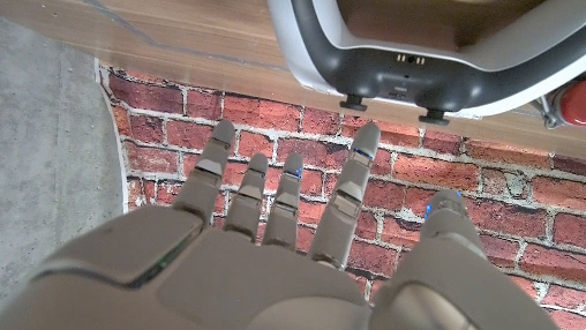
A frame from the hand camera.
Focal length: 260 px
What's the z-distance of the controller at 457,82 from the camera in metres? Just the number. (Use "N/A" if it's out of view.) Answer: 0.138
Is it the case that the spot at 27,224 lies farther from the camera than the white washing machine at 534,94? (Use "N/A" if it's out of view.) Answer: N/A
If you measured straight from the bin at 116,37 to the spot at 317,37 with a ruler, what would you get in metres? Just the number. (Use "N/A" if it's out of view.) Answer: N/A
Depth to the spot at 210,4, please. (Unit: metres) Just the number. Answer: 0.209
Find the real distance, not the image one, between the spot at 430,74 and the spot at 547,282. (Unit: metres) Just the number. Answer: 0.635
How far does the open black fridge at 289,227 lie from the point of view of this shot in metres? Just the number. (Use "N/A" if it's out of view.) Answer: N/A
